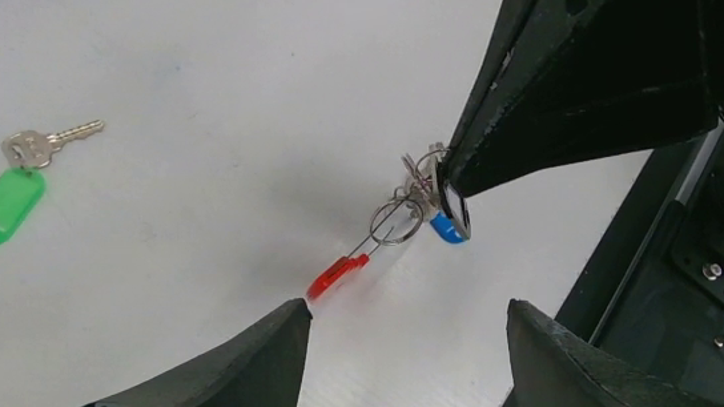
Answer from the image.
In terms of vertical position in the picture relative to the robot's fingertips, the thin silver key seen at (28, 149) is further up.
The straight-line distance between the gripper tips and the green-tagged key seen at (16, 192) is 10.1 inches.
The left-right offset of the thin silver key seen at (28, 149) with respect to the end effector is 8.5 inches left.
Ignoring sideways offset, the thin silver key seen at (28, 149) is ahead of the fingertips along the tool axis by 5.8 inches.
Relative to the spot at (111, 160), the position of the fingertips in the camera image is lower.
